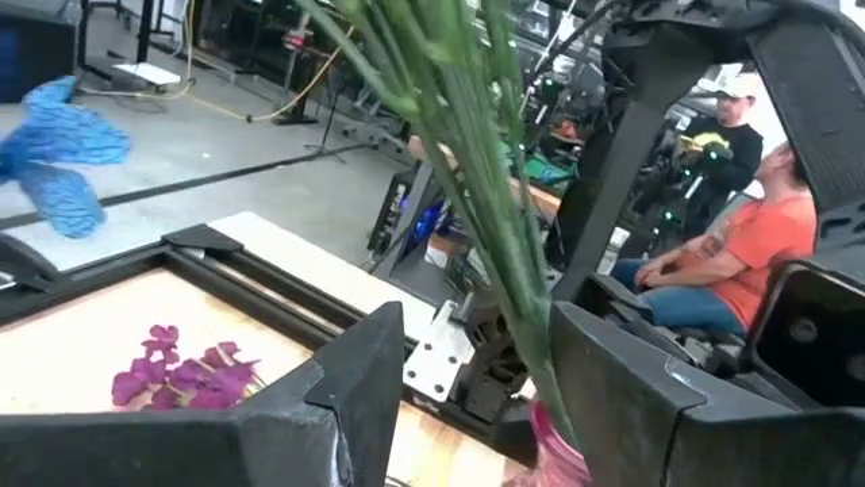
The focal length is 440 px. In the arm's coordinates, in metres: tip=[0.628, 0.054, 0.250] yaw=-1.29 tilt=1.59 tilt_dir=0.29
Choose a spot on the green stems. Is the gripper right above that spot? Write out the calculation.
Green stems: pixel (507, 257)
Spot straight below the gripper: (477, 324)
Error right in the image ≈ -0.002 m
Error up in the image ≈ -0.003 m
Image right, in the arm's axes = (cos(yaw), sin(yaw)) = (cos(-1.29), sin(-1.29)) = (0.277, -0.961)
Image up, in the arm's axes = (-sin(yaw), cos(yaw)) = (0.961, 0.277)
Move = error right × image right + error up × image up = -0.002 × (0.277, -0.961) + (-0.003) × (0.961, 0.277) = (-0.003, 0.001) m
Goal = tip + move = (0.628, 0.054) + (-0.003, 0.001) = (0.625, 0.055) m
Length of the move = √((-0.003)² + 0.001²) = 0.003 m
Lined up (within 0.02 m)? 0.003 < 0.02, so yes
